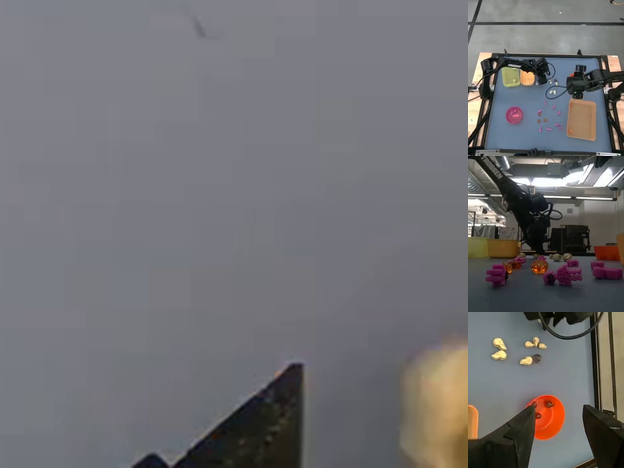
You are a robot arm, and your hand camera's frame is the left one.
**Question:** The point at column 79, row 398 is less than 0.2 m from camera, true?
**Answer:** Yes

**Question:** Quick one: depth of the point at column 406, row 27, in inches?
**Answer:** Approximately 4.9 in

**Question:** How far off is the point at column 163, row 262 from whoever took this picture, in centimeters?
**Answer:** Approximately 12.4 cm

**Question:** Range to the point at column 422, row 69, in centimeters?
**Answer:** Approximately 12.3 cm

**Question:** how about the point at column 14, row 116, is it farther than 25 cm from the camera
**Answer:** No

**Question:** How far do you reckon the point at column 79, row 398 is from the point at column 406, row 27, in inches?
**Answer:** Approximately 2.8 in

